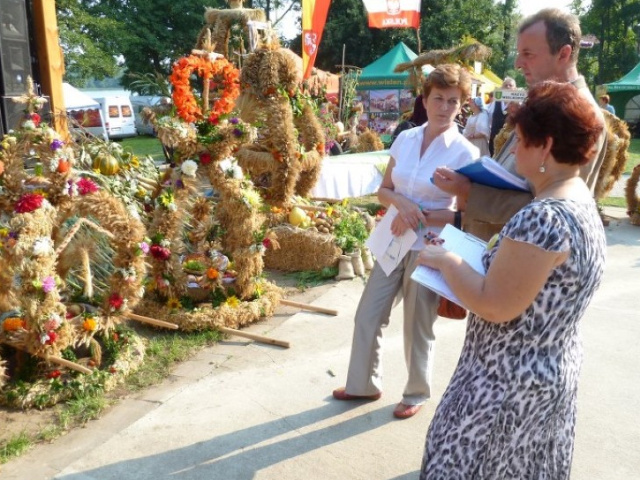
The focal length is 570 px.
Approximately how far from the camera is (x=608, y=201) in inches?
410

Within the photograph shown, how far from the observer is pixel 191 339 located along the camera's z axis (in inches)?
170

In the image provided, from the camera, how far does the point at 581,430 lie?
319cm

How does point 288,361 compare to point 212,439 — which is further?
point 288,361

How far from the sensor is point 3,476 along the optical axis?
8.88 feet

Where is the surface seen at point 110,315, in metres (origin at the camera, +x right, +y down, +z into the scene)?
(-1.35, 0.49, 3.68)

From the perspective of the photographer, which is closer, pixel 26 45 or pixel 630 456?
pixel 630 456

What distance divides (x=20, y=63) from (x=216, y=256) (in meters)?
3.25

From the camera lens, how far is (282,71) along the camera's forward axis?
5052mm

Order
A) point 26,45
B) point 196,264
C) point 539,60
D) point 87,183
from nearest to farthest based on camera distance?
point 539,60, point 87,183, point 196,264, point 26,45

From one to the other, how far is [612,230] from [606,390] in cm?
524

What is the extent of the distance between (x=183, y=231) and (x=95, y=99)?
68.9 ft

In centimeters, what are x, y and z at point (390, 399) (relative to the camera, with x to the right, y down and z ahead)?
(43, 96, 345)

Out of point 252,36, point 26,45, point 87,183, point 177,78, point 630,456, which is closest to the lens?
point 630,456

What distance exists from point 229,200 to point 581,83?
2952 millimetres

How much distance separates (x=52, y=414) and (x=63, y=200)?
1.25 m

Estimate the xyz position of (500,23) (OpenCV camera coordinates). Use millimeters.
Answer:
(9333, -11234, 29604)

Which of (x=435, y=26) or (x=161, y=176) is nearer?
(x=161, y=176)

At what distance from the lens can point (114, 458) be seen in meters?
2.86

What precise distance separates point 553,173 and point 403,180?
4.49 ft

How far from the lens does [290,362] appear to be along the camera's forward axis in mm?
3975

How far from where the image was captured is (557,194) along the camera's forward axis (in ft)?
5.43

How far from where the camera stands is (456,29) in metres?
27.0
